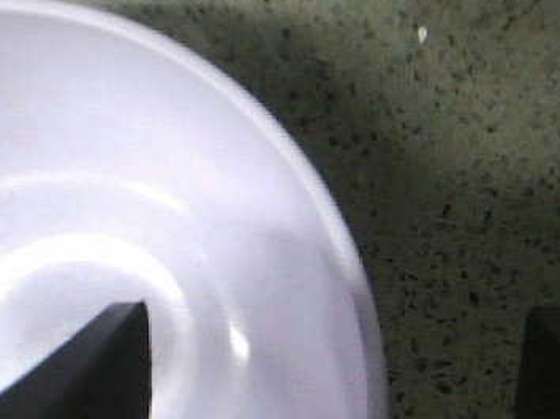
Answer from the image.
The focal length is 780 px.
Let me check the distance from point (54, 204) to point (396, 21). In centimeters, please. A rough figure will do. 9 cm.
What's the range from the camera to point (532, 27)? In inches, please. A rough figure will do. 7 in.
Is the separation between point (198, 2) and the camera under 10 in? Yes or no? Yes.
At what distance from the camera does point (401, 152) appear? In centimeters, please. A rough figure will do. 19 cm.
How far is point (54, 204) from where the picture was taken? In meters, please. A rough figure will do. 0.18 m.
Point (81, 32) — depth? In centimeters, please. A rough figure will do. 14 cm.
